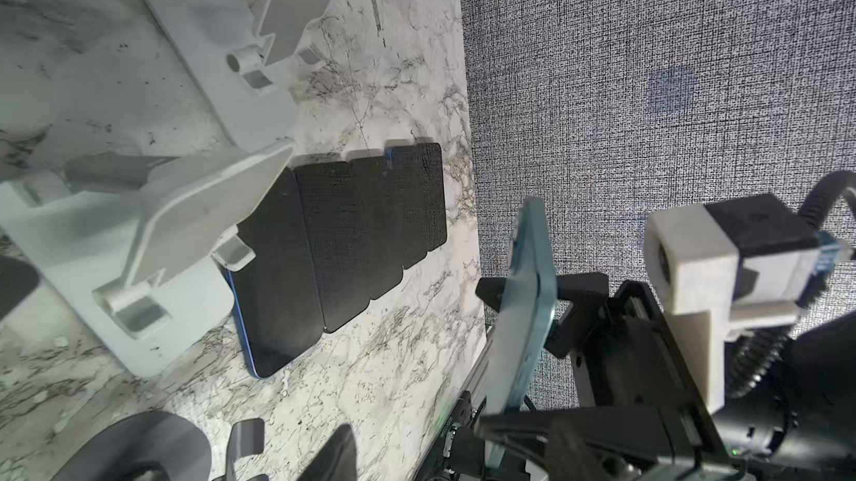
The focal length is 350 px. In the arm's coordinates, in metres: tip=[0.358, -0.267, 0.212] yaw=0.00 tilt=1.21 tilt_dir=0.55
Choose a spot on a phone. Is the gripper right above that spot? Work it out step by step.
Phone: pixel (523, 312)
Where the gripper would land: (72, 362)
Error right in the picture ~ 0.059 m
Error up in the picture ~ 0.027 m
Picture right, in the arm's axes = (cos(yaw), sin(yaw)) = (cos(0.00), sin(0.00)) = (1.000, 0.000)
Picture up, in the arm's axes = (-sin(yaw), cos(yaw)) = (0.000, 1.000)
Move = error right * picture right + error up * picture up = 0.059 * (1.000, 0.000) + 0.027 * (0.000, 1.000) = (0.059, 0.027) m
Goal = tip + move = (0.358, -0.267) + (0.059, 0.027) = (0.417, -0.240) m
Length of the move = sqrt(0.059**2 + 0.027**2) = 0.065 m
Lined up (within 0.02 m)? 0.065 >= 0.02, so no
